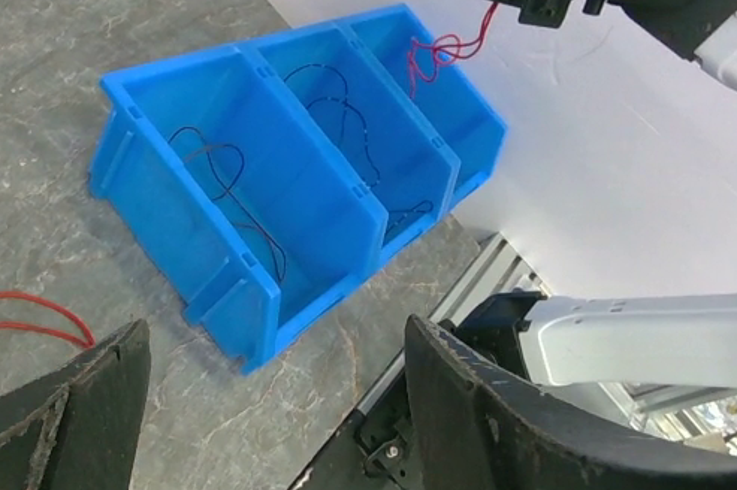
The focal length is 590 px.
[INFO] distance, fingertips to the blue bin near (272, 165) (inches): 16.0
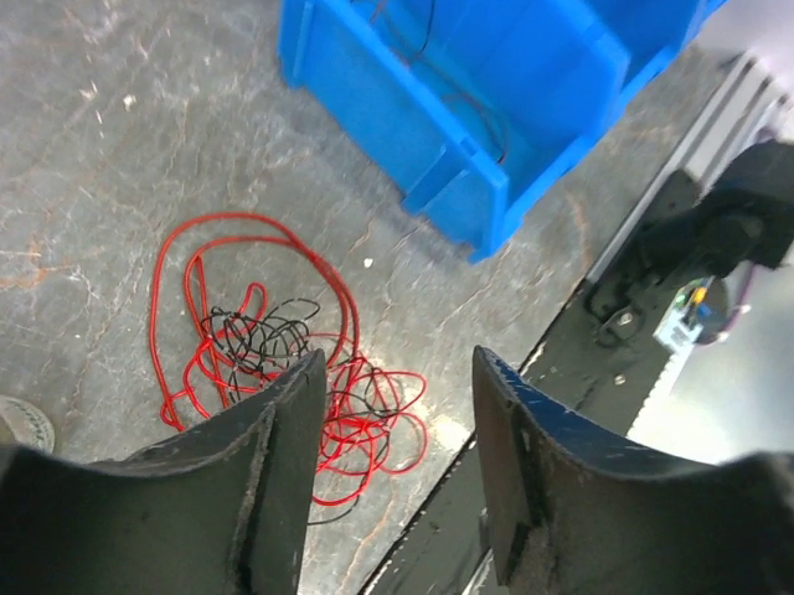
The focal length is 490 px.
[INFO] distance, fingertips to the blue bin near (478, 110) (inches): 13.3
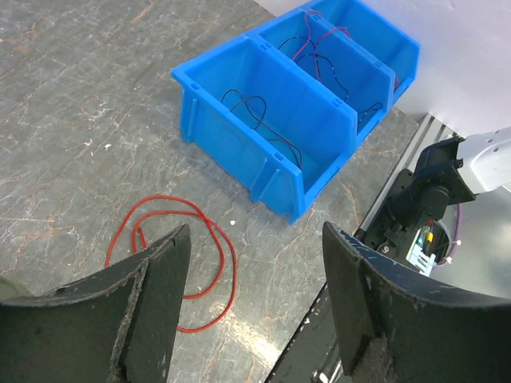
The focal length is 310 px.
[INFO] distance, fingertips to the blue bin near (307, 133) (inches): 14.7
